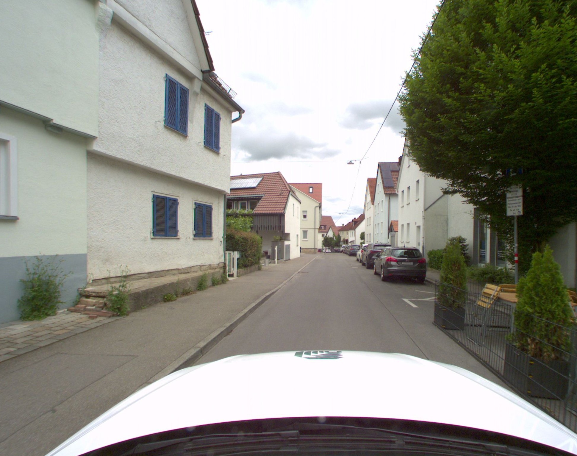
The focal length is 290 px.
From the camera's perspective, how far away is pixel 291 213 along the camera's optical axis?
25.5 metres

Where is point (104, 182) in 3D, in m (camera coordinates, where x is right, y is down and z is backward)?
(-3.85, -0.94, -6.53)

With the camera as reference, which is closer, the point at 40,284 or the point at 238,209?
the point at 40,284

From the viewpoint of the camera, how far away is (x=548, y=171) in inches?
232

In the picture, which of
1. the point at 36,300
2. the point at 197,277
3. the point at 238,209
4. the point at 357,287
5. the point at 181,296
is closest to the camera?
the point at 36,300

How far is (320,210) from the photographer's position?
4765cm

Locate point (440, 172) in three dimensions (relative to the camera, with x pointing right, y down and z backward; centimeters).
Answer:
(450, -162, -822)

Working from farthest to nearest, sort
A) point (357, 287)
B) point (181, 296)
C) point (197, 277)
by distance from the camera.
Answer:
point (357, 287)
point (197, 277)
point (181, 296)

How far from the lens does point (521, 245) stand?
7.56 m

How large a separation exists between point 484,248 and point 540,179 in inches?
254

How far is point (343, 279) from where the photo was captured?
12.0 meters

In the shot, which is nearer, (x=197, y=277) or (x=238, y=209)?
(x=197, y=277)

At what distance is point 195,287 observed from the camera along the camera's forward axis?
27.5ft

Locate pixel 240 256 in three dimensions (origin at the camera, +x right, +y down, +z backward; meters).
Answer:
(-2.10, 1.25, -12.96)

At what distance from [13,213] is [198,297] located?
3.77 metres

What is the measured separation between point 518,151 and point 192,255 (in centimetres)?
878

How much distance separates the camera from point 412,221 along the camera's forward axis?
58.3ft

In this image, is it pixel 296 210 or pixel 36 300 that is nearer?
pixel 36 300

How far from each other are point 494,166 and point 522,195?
205cm

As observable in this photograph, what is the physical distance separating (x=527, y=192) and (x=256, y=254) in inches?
438

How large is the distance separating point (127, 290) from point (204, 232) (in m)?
3.82

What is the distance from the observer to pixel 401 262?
36.3ft

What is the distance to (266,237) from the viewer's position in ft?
85.8
